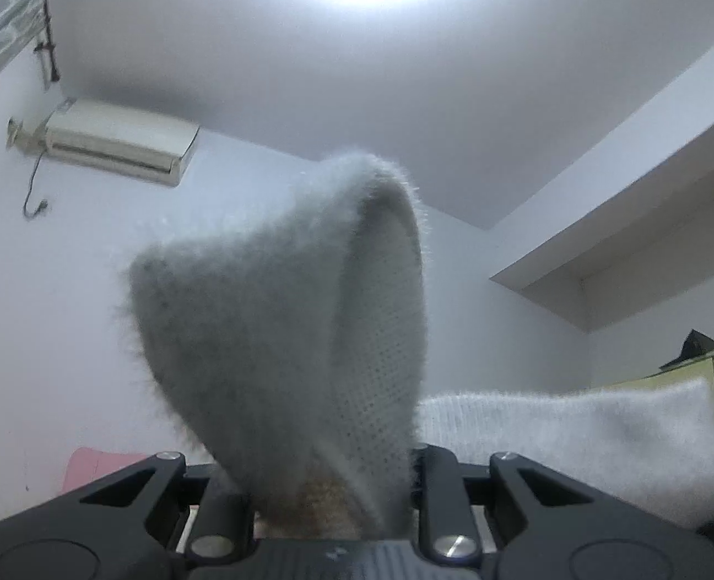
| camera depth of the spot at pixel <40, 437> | 1.1 m |
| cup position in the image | not found |
